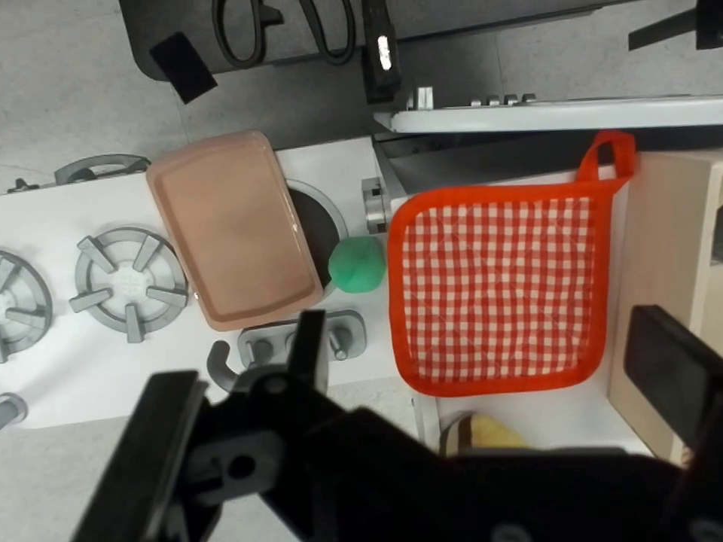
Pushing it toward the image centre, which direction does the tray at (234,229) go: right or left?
right
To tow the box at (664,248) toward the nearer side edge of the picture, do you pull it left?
no
